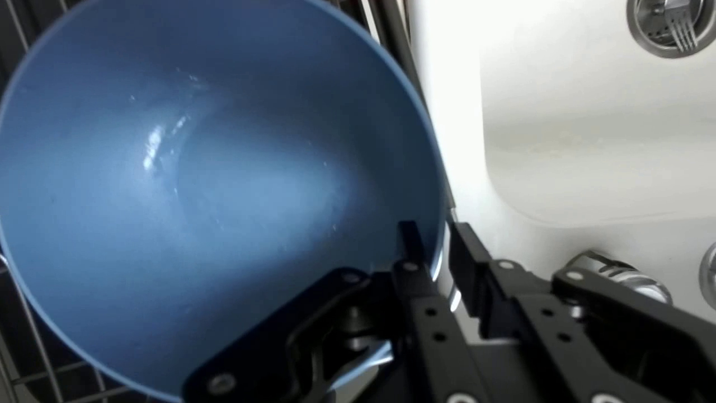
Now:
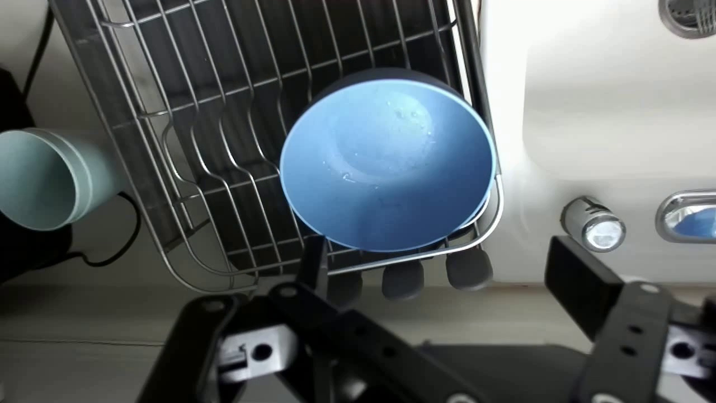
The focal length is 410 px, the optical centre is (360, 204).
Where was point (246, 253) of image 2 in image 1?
[47, 379]
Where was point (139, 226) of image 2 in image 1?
out of view
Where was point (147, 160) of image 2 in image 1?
out of view
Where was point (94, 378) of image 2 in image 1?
out of view
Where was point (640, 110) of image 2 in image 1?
[626, 144]
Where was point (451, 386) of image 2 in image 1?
on the gripper
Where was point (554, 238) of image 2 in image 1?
on the gripper
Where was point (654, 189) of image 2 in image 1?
[691, 234]
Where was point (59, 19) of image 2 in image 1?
out of view
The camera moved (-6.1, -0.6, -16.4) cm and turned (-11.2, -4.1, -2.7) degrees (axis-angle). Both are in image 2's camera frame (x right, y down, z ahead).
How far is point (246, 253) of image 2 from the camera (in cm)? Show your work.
In image 1: (47, 379)
Lens distortion: small
Without the rotation = (47, 379) rotated by (11.2, 4.1, 2.7) degrees = (101, 272)
Shift in x = 101 - 246 = -145 px
Pixels from centre = 101 - 360 = -259 px
Depth = (focal length × move right - pixels from centre × move ahead) / shift = (410 × (-6.1) - (-259) × (-16.4)) / (-145) = (-2501 - 4247.6) / (-145) = -6748.6 / (-145) = 46.5 cm
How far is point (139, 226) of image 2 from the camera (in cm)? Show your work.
In image 1: out of view, so can't triangulate
Estimated depth ≈ 57.9 cm
